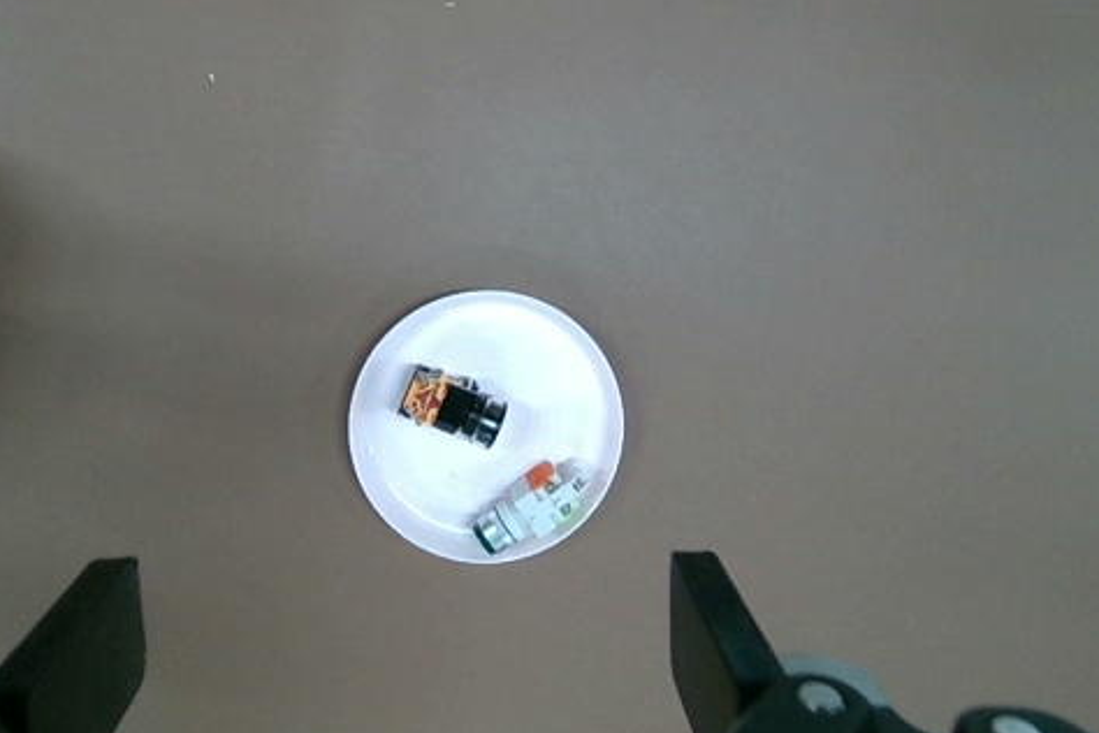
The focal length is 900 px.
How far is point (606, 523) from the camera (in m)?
0.62
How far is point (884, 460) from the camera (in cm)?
63.1
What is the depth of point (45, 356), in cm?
60.3
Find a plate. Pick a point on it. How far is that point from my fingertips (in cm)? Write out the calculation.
Where the fingertips would meet: pixel (405, 571), depth ≈ 16.4 cm
Plate: pixel (430, 483), depth ≈ 61.4 cm
Forward = object depth - fingertip depth = 61.4 - 16.4 = 45.0 cm
Right of the fingertips ≈ -1.3 cm
Down from the fingertips ≈ 10.3 cm
Total distance = sqrt(forward^2 + right^2 + down^2) = sqrt(45.0^2 + (-1.3)^2 + 10.3^2) = 46.2 cm
